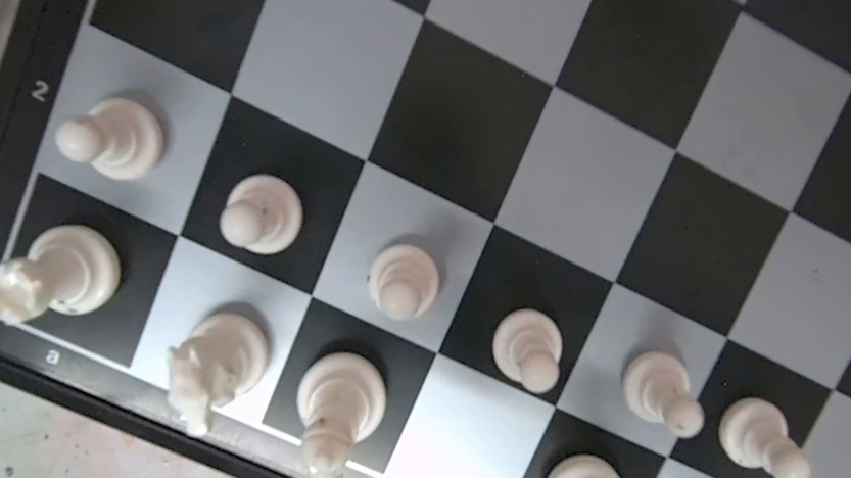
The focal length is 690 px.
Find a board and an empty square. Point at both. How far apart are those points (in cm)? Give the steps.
Board: pixel (690, 77), depth ≈ 15.6 cm
Empty square: pixel (462, 438), depth ≈ 16.7 cm
Gap in the image plane ≈ 9.5 cm
Depth gap = 16.7 − 15.6 = 1.1 cm
Straight-line distance = √(gap in the image plane² + depth gap²) = √(9.5² + 1.1²) = 9.6 cm
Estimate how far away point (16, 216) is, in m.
0.151
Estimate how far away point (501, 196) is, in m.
0.157
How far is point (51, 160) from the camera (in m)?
0.149
